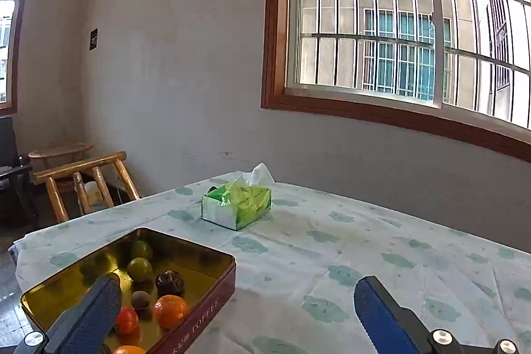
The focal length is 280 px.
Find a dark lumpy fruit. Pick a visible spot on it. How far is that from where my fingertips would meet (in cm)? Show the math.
Where the fingertips would meet: at (240, 274), depth ≈ 12.9 cm
Dark lumpy fruit: at (170, 283), depth ≈ 34.3 cm
Forward = object depth − fingertip depth = 34.3 − 12.9 = 21.4 cm
Right of the fingertips ≈ -8.9 cm
Down from the fingertips ≈ 7.4 cm
Total distance = √(forward² + right² + down²) = √(21.4² + (-8.9)² + 7.4²) = 24.3 cm
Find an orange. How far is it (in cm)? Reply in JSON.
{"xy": [170, 308], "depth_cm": 28.4}
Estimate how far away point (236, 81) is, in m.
1.271
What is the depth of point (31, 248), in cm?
39.6
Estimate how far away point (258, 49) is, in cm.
115.8
